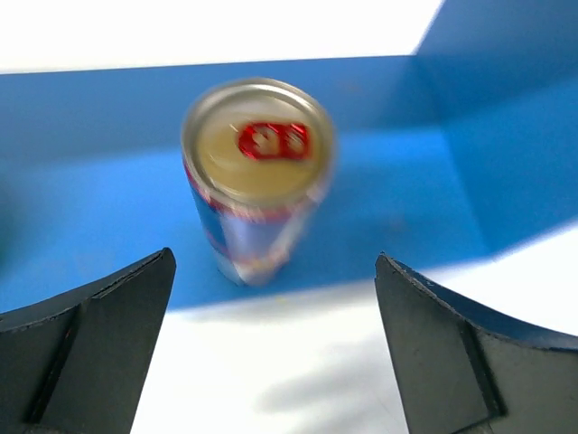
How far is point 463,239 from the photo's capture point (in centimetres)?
26.2

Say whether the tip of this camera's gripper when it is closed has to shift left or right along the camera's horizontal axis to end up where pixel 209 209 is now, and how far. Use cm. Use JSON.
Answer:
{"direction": "left", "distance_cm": 2.1}

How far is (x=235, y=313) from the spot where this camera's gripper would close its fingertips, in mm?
101

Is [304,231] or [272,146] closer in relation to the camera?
[272,146]

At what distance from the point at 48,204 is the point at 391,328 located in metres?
0.234

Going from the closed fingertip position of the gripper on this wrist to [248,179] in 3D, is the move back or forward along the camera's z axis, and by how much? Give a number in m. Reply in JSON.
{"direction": "back", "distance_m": 0.038}

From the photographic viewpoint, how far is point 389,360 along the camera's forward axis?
0.769 feet

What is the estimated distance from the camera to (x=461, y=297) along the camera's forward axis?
97mm

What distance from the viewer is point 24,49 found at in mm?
290

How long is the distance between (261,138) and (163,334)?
0.539ft

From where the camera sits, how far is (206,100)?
12.0 cm

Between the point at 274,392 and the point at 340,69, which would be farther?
the point at 340,69

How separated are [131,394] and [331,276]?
0.154 metres

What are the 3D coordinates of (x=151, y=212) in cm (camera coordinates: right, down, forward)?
(-9.4, -0.4, 24.4)

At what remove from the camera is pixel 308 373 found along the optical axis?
0.226 meters

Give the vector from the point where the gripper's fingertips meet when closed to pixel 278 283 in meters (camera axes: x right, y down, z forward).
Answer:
(0.000, 0.025, 0.087)

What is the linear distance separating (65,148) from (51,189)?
0.109 ft

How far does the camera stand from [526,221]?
22.3 cm

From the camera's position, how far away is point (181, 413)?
210mm

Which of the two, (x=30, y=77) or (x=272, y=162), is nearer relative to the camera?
(x=272, y=162)

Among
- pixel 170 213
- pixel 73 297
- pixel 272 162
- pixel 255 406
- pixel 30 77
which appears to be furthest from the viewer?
pixel 30 77

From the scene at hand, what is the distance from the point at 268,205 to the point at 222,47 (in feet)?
0.840

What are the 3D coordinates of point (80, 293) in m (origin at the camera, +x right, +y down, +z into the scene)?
(-0.057, 0.020, 0.096)

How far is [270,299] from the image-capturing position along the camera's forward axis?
9.47 inches

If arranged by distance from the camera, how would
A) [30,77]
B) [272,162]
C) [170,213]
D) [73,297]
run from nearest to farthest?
[73,297]
[272,162]
[170,213]
[30,77]

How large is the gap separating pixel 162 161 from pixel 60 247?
88 millimetres

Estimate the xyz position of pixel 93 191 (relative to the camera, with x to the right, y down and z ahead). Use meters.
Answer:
(-0.135, -0.020, 0.244)
